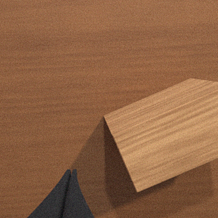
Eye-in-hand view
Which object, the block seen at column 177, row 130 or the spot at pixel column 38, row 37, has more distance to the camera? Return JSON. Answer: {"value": "spot at pixel column 38, row 37"}
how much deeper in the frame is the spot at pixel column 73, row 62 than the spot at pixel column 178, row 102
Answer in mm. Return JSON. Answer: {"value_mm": 50}
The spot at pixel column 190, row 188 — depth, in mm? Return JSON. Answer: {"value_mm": 322}
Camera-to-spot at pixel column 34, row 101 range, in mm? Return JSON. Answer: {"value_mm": 278}
